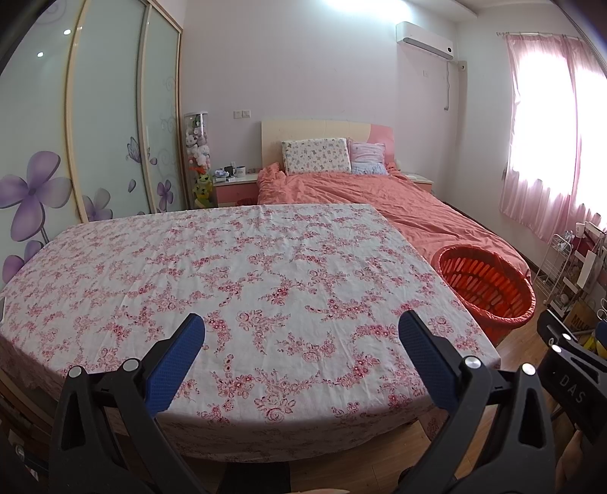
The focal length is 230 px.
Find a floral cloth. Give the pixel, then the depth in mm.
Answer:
[242, 274], 389 mm

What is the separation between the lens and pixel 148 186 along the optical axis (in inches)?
58.76

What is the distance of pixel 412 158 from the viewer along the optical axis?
264.2 cm

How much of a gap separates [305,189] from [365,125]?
124.8 centimetres

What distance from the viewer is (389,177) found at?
2188 mm

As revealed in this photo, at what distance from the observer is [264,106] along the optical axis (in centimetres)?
211.7

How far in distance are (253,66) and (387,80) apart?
153.8 centimetres

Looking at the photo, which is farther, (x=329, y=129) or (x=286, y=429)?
(x=329, y=129)

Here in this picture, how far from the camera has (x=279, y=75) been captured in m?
1.970

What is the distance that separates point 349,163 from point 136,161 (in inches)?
76.65

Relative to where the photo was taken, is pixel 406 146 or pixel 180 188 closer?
pixel 180 188

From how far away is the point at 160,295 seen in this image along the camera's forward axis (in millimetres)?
326

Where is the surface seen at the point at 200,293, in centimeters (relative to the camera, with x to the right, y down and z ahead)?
(-16.0, 7.1, 34.1)

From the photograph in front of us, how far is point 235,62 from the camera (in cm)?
181.1

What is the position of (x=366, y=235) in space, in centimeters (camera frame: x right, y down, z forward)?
(14.8, -3.0, 52.6)

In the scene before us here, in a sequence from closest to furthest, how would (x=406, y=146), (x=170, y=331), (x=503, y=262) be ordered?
(x=170, y=331) < (x=503, y=262) < (x=406, y=146)

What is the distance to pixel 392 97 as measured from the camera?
2.232 metres

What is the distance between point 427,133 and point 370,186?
1.558 m
